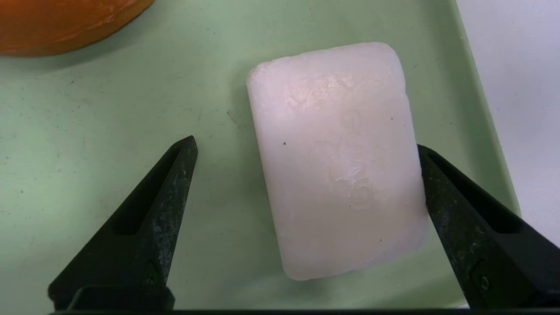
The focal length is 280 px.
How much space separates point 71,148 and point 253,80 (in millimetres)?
85

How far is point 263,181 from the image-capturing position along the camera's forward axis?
0.126 meters

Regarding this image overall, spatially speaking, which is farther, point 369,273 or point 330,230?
point 369,273

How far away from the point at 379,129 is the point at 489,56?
8.3 cm

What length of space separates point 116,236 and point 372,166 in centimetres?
8.3

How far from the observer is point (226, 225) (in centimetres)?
12.6

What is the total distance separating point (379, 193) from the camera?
0.333 feet

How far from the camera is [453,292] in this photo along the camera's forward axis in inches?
5.33

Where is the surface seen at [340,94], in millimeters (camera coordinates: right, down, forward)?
(21, -23, 99)

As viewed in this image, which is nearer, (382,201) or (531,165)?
(382,201)

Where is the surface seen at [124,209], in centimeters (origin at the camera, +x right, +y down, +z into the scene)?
(-4.5, 1.5, 8.2)

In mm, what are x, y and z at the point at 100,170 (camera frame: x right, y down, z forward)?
(-77, 5, 120)

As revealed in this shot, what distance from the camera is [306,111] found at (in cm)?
9.8

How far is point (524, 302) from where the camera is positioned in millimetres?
64

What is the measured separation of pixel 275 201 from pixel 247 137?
3.6cm

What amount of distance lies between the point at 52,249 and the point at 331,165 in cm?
12.4

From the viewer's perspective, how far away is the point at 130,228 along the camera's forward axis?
7.8cm

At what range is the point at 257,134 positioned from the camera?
10.0cm

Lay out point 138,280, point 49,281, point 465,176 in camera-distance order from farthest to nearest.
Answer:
point 49,281, point 465,176, point 138,280

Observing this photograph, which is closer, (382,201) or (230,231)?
(382,201)

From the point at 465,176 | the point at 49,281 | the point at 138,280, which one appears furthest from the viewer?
the point at 49,281

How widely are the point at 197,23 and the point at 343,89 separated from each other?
71 mm

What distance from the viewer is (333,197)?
100mm
